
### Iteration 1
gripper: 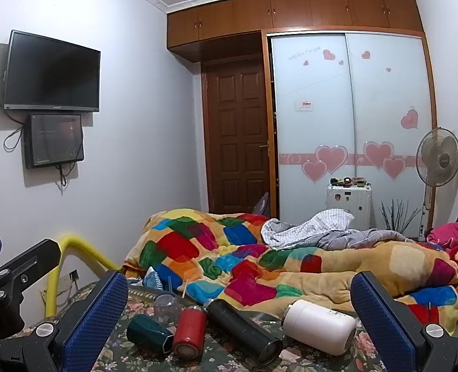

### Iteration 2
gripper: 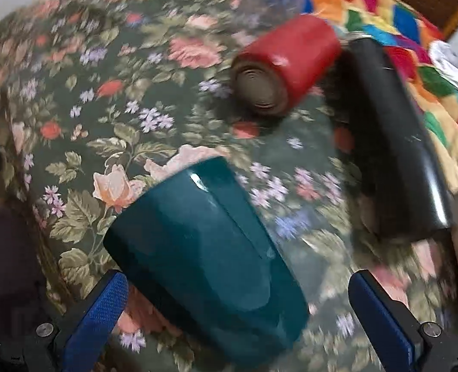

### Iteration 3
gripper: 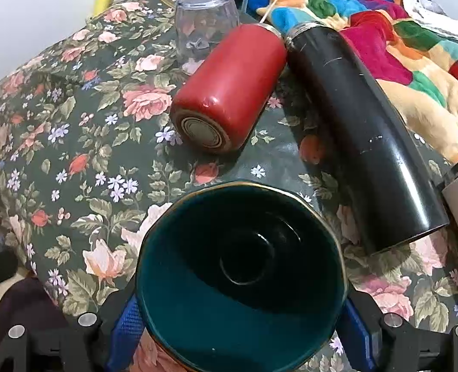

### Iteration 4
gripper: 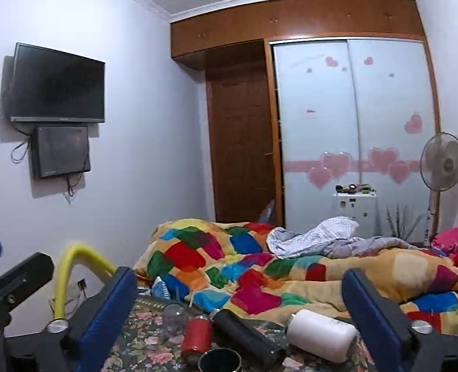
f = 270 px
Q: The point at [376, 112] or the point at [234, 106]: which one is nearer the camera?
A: the point at [376, 112]
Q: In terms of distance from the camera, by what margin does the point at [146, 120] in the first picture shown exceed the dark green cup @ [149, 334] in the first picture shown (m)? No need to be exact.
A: 1.8 meters
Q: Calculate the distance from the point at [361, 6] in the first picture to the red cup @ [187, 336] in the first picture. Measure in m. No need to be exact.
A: 2.7 meters
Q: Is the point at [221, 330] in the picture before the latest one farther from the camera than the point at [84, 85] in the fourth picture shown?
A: no
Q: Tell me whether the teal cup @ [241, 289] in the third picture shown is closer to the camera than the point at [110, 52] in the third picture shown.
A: yes
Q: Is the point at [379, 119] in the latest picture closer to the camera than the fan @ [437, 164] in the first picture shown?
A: no
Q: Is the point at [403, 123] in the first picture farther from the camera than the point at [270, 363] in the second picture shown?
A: yes
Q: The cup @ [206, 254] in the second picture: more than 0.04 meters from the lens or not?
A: yes
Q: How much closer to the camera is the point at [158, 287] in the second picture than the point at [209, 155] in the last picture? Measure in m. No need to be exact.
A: 3.2 meters
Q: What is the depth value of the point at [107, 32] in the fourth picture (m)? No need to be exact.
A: 1.7 meters
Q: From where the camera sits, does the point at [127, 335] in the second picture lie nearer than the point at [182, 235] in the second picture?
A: no
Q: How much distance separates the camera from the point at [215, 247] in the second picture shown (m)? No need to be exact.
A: 0.1 meters
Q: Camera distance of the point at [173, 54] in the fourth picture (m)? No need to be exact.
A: 2.6 meters
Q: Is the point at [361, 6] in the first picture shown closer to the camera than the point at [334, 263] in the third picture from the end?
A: no
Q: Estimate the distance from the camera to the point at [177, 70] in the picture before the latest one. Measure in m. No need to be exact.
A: 0.3 meters
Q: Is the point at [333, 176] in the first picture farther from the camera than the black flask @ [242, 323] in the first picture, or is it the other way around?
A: the point at [333, 176] in the first picture
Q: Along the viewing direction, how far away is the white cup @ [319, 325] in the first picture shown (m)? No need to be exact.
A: 0.4 meters
